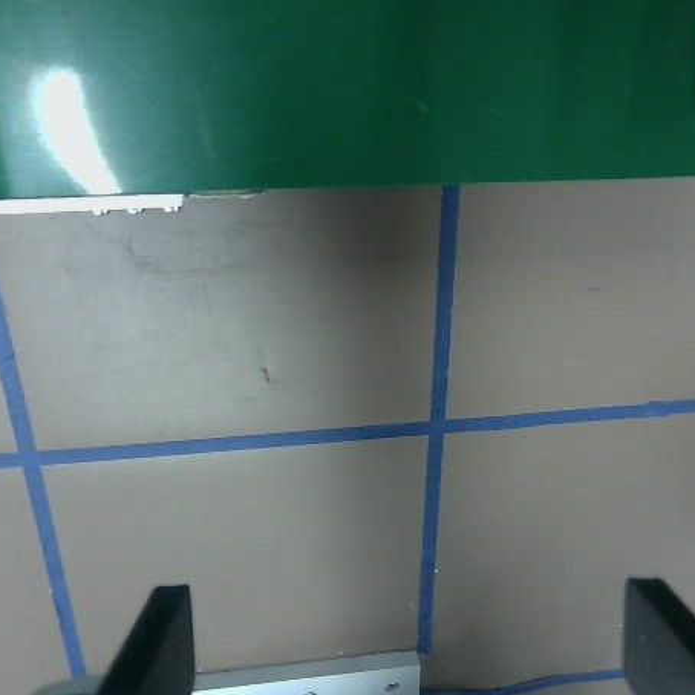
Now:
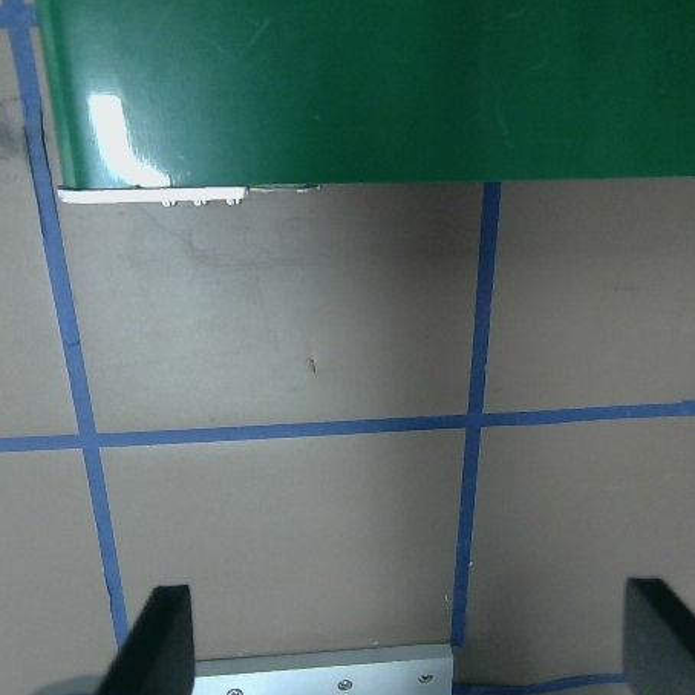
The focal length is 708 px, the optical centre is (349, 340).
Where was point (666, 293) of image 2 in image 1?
[632, 293]
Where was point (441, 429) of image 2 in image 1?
[403, 436]
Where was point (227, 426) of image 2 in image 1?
[177, 440]
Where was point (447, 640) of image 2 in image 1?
[414, 647]
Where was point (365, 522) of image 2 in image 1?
[325, 533]
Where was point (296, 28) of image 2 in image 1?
[233, 21]
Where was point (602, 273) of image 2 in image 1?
[567, 274]
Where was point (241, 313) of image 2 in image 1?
[188, 322]
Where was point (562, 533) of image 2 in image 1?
[528, 537]
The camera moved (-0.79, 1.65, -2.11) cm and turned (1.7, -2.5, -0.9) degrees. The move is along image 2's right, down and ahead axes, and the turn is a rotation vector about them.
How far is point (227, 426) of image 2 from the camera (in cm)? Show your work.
In image 1: (177, 440)
Lens distortion: small
Corrected for the turn = (177, 440) rotated by (-1.7, 2.5, 0.9) degrees = (207, 458)
Disparity in y = 458 − 426 = 32 px
Pixels from centre = 458 − 340 = 118 px
Depth = (focal length × move down − pixels from centre × move ahead) ÷ disparity = (708 × 1.65 − 118 × (-2.11)) ÷ 32 = (1168.2 − (-248.98)) ÷ 32 = 1417.18 ÷ 32 = 44.3 cm
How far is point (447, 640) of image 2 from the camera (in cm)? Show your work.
In image 1: (414, 647)
Lens distortion: small
Corrected for the turn = (414, 647) rotated by (-1.7, 2.5, 0.9) degrees = (441, 675)
Disparity in y = 675 − 640 = 35 px
Pixels from centre = 675 − 340 = 335 px
Depth = (focal length × move down − pixels from centre × move ahead) ÷ disparity = (708 × 1.65 − 335 × (-2.11)) ÷ 35 = (1168.2 − (-706.85)) ÷ 35 = 1875.05 ÷ 35 = 53.6 cm
